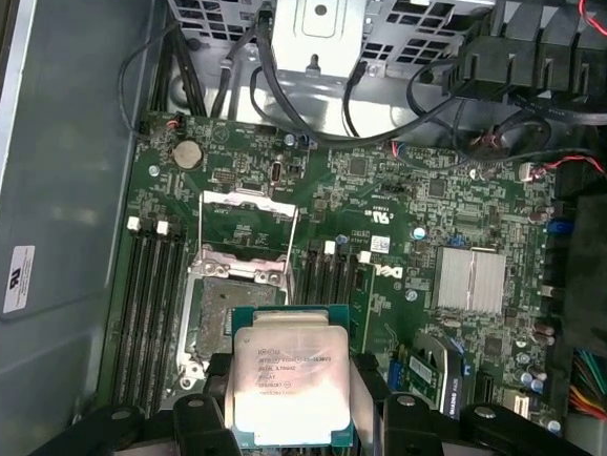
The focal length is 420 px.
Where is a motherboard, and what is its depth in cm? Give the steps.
Position in the image: (248, 214)
Edges: (118, 260), (542, 301)
Span in pixels = √((542 − 118)² + (301 − 260)²) = 426 px
Actual span ≈ 30.2 cm
Distance = focal length × actual span / span in pixels = 420 × 30.2 / 426 = 29.8 cm
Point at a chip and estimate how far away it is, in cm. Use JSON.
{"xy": [437, 185], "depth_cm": 29.8}
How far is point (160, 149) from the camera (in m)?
0.30
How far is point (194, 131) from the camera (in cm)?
30.5
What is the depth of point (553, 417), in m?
0.28
